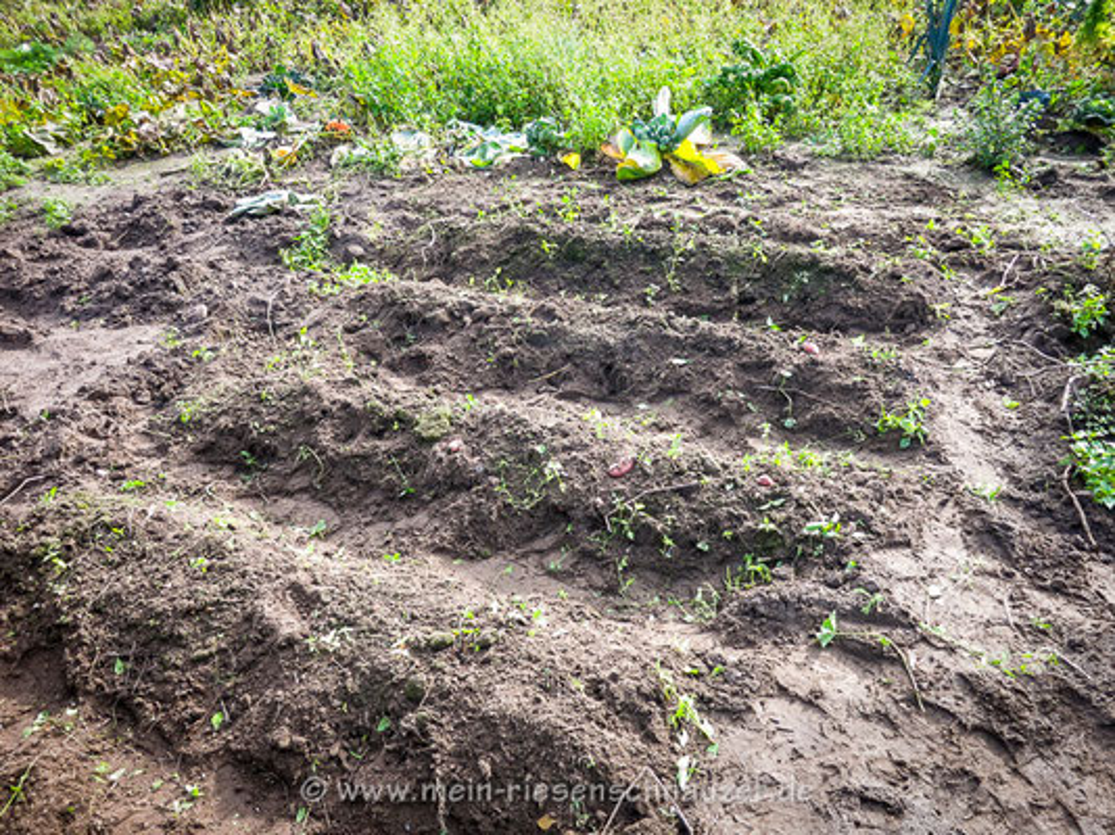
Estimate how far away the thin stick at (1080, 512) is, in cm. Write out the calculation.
Opposite edges: (1064, 466), (1094, 549)
Real size ≈ 28.5 cm
Size in the image = √((1094 − 1064)² + (549 − 466)²) = 88 px
Focal length ≈ 720 px
Depth = focal length × real size ÷ size in the image = 720 × 28.5 ÷ 88 = 233.2 cm
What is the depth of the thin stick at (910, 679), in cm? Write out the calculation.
Opposite edges: (890, 639), (922, 712)
Real size ≈ 21.7 cm
Size in the image = √((922 − 890)² + (712 − 639)²) = 80 px
Depth = focal length × real size ÷ size in the image = 720 × 21.7 ÷ 80 = 195.3 cm
